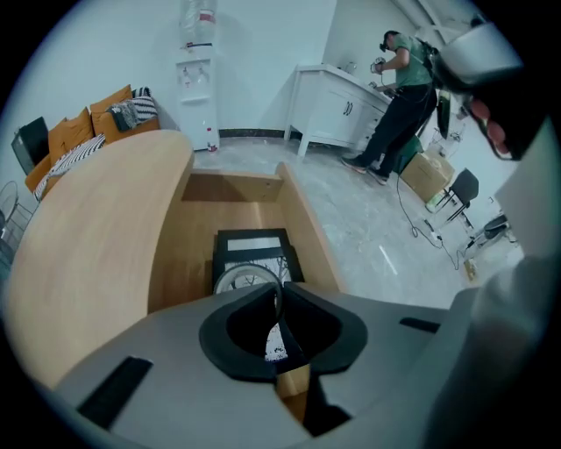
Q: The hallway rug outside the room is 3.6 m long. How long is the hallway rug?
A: 3.6 m long
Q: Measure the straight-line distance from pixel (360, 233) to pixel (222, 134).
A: Around 1.494 m.
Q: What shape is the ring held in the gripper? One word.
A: Round
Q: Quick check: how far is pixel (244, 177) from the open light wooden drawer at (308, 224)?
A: About 0.137 m.
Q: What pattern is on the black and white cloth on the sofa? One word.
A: Striped
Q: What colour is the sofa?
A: The sofa is orange-brown.
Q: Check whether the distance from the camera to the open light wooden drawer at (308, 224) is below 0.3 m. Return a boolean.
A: True
